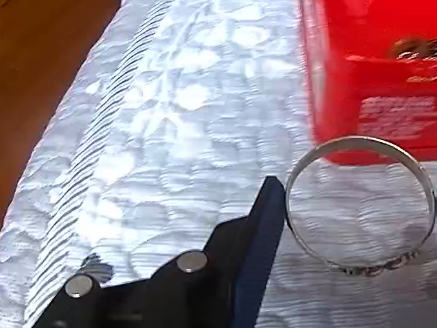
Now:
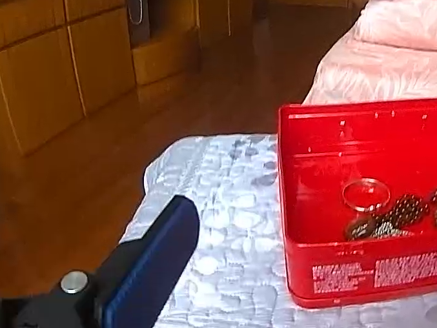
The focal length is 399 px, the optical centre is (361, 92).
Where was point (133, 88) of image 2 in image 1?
out of view
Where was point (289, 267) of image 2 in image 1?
[320, 98]
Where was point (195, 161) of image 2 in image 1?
out of view
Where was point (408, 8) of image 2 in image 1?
out of view
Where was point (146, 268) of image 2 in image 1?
on the gripper
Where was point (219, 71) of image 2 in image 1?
out of view
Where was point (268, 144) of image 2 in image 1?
out of view
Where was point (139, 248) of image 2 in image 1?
on the gripper
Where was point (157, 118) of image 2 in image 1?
out of view
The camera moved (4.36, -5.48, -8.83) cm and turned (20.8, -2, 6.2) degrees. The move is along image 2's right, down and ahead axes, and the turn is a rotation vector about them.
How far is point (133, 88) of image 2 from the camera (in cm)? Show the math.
Same point in image 1: out of view, so can't triangulate
Estimated depth ≈ 173.5 cm
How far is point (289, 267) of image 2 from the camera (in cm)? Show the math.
Same point in image 1: (320, 98)
Lens distortion: too large to triangulate
Estimated depth ≈ 25.4 cm
